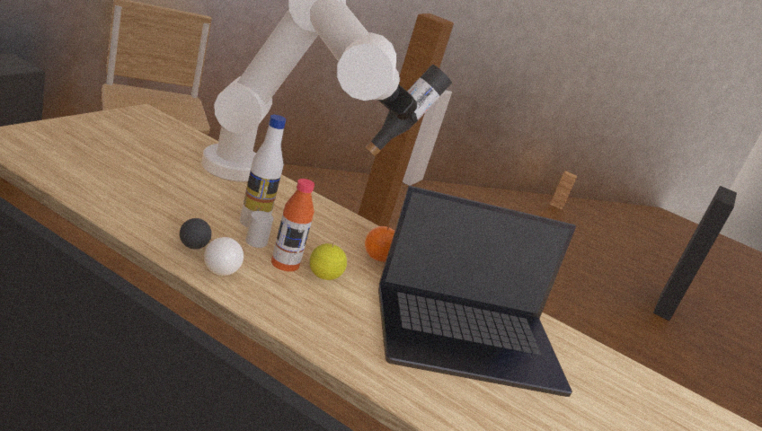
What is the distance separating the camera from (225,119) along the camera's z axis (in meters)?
1.48

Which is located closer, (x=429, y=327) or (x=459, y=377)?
(x=459, y=377)

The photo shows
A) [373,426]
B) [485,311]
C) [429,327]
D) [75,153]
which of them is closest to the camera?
[429,327]

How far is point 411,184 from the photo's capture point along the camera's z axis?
14.121 feet

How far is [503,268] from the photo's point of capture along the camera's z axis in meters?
1.31

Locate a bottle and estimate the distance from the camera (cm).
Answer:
(294, 228), 123.0 cm

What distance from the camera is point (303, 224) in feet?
4.04

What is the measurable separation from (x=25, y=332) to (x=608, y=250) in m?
3.85

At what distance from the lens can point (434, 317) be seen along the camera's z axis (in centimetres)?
124.9

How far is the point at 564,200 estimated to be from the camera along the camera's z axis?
4644mm

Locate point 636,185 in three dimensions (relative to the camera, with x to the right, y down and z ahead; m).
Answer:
(1.915, -0.225, 5.138)

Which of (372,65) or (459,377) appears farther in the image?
(372,65)

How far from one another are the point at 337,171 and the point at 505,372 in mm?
3109

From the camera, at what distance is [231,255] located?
3.828 ft

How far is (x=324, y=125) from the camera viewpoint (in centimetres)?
401.7

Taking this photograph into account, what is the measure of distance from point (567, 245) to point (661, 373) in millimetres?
2183

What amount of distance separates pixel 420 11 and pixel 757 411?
103.49 inches

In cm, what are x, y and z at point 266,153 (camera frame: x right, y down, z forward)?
(-21.9, -11.8, 131.2)
